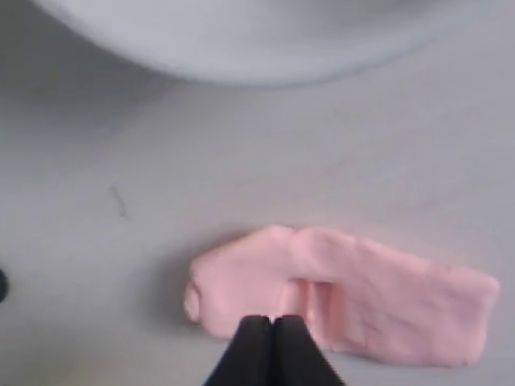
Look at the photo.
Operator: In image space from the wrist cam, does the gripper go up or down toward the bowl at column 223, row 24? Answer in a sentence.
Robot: Camera frame says up.
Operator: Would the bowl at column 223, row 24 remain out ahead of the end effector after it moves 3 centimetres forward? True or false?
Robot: False
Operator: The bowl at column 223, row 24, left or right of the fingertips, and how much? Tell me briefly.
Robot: Just about 1.0 centimetres left.
